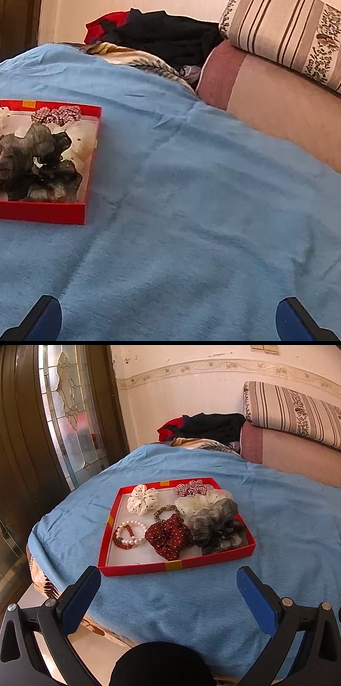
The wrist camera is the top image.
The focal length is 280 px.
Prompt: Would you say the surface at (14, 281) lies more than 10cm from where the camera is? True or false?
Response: true

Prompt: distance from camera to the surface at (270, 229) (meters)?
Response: 0.373m

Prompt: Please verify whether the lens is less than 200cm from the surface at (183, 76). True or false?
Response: true

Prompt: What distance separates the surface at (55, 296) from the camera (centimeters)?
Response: 21.8cm

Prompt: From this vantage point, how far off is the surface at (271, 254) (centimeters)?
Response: 33.2cm

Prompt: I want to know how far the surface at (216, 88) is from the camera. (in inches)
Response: 28.8in

